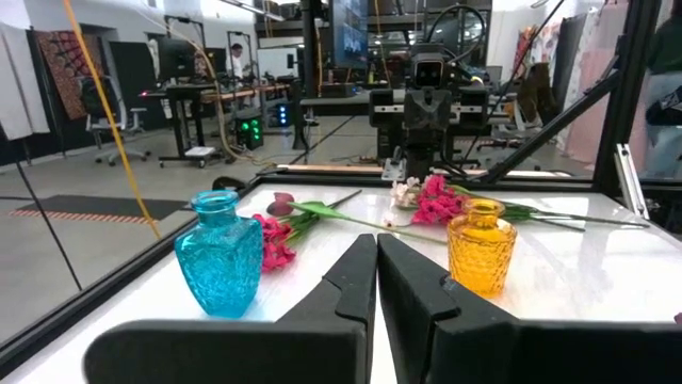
For this image, determine the depth of the spot at pixel (615, 109). (in cm)

About 62.6 centimetres.

In three-dimensional space, how far apart are the spot at pixel (614, 186) and the spot at pixel (38, 365)? (in cm)

About 87.7 centimetres.

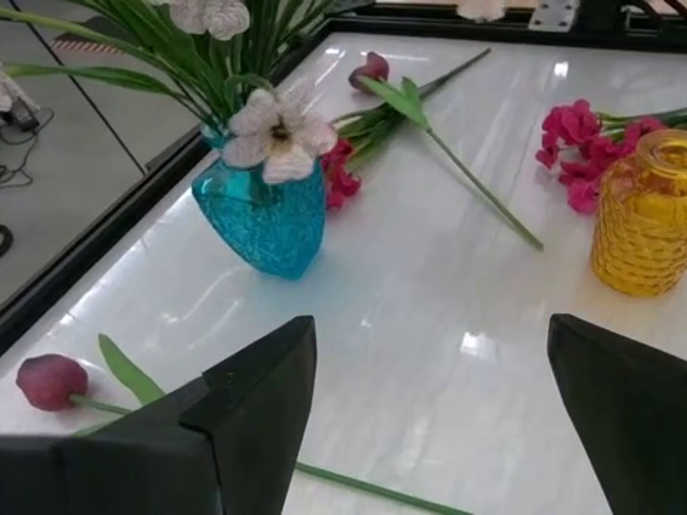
For this image, determine the depth of the spot at pixel (521, 248). (in cm)

About 34.8 centimetres.

In three-dimensional space, how far apart are the spot at pixel (119, 285) and the spot at pixel (617, 384)? (in cm)

About 39.5 centimetres.

